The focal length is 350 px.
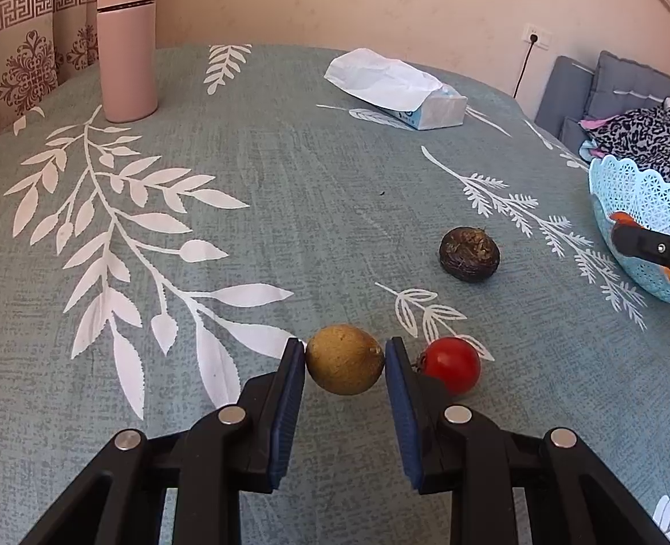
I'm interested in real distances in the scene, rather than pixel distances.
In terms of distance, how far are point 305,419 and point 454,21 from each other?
1462 mm

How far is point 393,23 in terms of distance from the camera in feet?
3.41

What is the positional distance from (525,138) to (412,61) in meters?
0.95

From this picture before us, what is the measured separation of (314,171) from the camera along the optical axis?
0.897 ft

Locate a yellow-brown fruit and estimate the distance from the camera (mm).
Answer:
(345, 360), 116 mm

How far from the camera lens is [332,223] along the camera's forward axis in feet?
0.77

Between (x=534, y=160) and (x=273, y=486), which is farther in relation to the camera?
(x=534, y=160)

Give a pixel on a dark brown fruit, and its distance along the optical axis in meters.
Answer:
(469,255), 0.205 meters

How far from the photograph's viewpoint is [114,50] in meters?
0.25

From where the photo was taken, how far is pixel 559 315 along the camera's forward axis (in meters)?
0.20

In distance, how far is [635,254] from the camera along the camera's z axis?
6.29 inches

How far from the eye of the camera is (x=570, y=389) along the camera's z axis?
165 mm

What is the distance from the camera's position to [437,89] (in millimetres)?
339

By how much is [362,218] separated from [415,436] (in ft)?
0.61

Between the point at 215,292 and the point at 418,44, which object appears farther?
the point at 418,44

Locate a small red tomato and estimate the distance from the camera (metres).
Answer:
(450, 364), 0.146 metres

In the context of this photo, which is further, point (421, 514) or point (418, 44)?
point (418, 44)

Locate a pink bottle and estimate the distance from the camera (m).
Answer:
[126,47], 0.250 m

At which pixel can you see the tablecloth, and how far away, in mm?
(256, 200), 239 mm

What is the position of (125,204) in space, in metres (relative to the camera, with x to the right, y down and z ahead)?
(-0.147, -0.046, 0.213)

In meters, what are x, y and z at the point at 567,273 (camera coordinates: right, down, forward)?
(0.183, 0.003, 0.236)

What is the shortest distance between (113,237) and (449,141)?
339 mm
